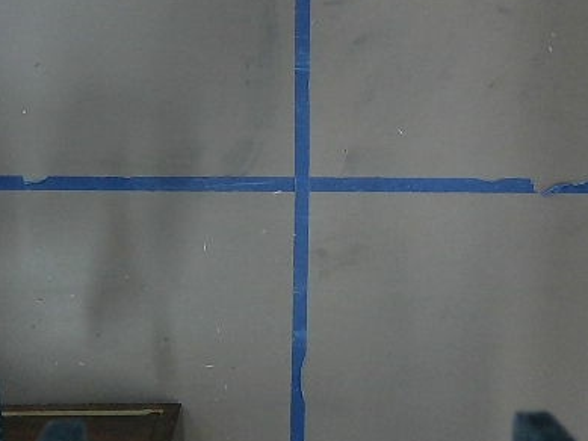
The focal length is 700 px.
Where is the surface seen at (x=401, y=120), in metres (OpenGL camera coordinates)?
(0.071, 0.067, -0.470)

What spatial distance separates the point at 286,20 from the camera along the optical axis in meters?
0.46

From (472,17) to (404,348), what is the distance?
0.23 m

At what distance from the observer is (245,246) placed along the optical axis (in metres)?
0.48

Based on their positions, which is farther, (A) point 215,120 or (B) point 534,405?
(B) point 534,405

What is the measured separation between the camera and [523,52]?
18.34 inches

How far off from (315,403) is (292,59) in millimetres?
238

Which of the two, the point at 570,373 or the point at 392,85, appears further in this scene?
the point at 570,373

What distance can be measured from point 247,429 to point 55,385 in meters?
0.14

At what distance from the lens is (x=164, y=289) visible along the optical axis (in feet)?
1.58

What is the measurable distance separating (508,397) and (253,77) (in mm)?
281

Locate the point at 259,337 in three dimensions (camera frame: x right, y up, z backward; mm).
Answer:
(-24, -81, -490)

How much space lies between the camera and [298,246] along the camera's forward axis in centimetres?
48.1

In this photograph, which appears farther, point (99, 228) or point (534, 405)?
point (534, 405)

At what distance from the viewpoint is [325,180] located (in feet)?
1.56

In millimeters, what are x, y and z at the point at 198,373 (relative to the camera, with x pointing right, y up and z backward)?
(-67, -107, -493)

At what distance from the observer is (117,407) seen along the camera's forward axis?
19.26 inches

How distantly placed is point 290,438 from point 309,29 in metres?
0.28

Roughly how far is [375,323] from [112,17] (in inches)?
10.75

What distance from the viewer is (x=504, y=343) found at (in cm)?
49.7

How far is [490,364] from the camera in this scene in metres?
0.50
